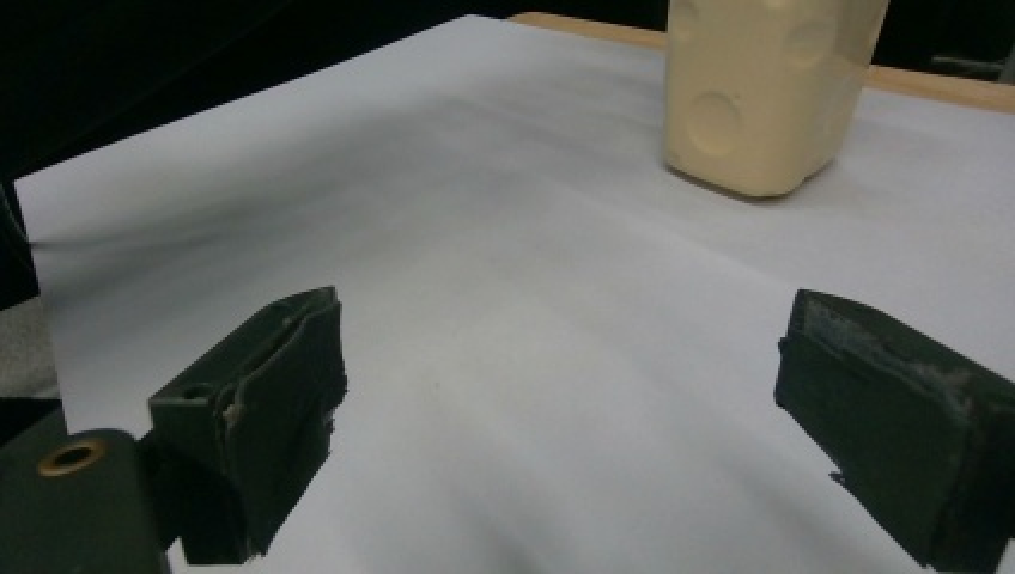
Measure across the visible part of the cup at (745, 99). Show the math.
Real size ≈ 9.8 cm
Opposite edges: (666, 99), (858, 99)
Size in pixels = 858 - 666 = 192 px
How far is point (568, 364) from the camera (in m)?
0.220
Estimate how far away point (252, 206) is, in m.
0.356
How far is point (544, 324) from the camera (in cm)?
23.9
